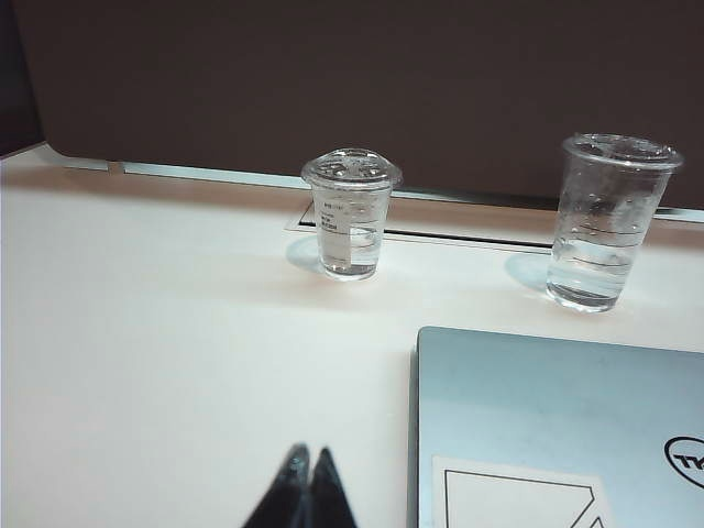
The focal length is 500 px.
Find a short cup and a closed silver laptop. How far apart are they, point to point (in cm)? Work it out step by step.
Short cup: pixel (350, 215), depth ≈ 46.1 cm
Closed silver laptop: pixel (560, 428), depth ≈ 30.5 cm
Offset across the image ≈ 19.6 cm
Depth offset = 46.1 − 30.5 = 15.6 cm
Total distance = √(offset across the image² + depth offset²) = √(19.6² + 15.6²) = 25.1 cm
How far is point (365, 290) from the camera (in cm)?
48.5
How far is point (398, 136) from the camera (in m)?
0.685
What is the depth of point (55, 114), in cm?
73.8
